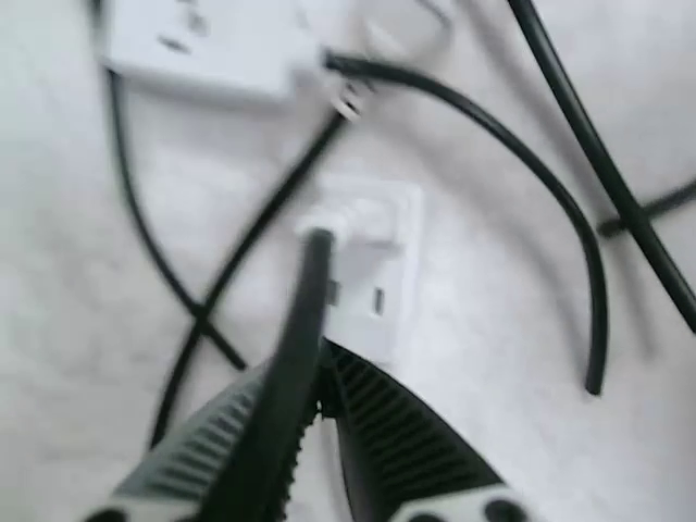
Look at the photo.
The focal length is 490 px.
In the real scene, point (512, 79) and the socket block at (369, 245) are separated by 6 cm, point to point.
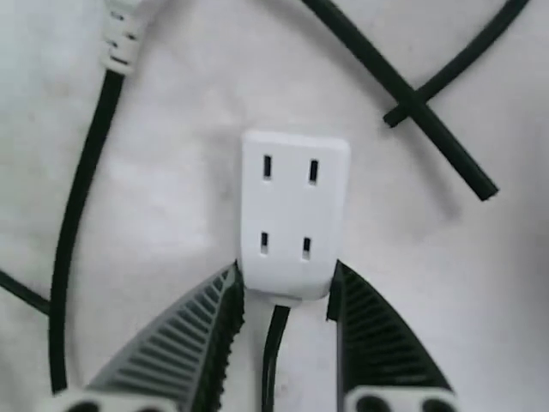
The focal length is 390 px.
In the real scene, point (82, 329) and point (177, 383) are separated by 8 cm, point to point.
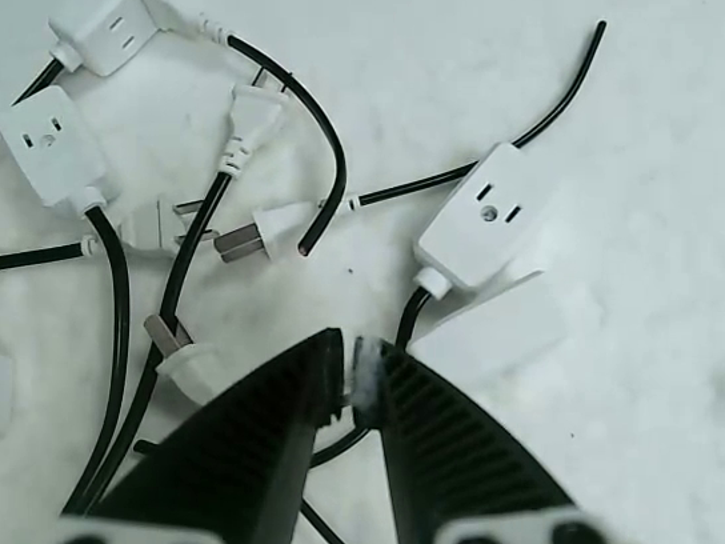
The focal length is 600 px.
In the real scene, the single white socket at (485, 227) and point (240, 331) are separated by 9 cm, point to point.
